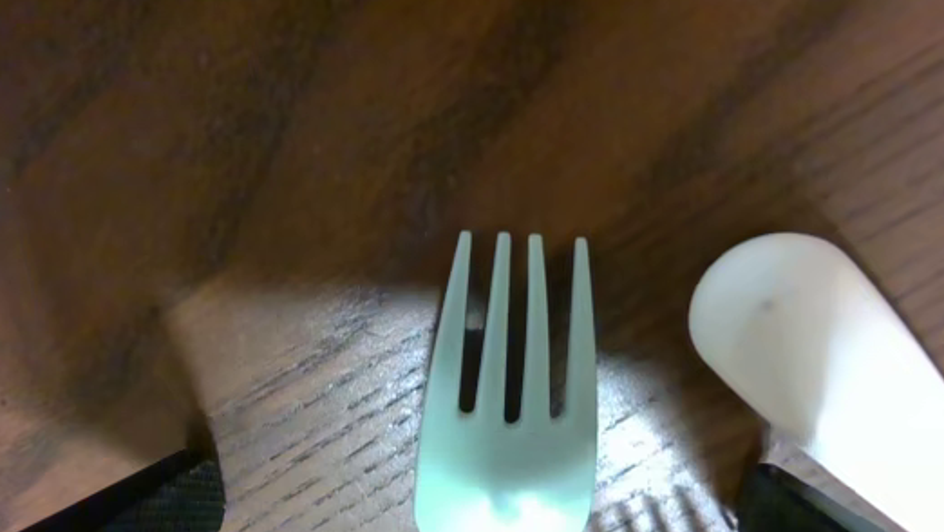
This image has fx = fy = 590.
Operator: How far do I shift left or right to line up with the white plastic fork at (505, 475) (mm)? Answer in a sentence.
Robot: I'd say 5 mm to the right.
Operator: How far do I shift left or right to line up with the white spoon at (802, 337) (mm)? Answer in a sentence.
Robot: I'd say 44 mm to the right.
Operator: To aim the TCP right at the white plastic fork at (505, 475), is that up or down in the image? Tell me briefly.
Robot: Up.
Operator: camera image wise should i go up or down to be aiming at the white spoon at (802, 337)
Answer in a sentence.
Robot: The answer is up.
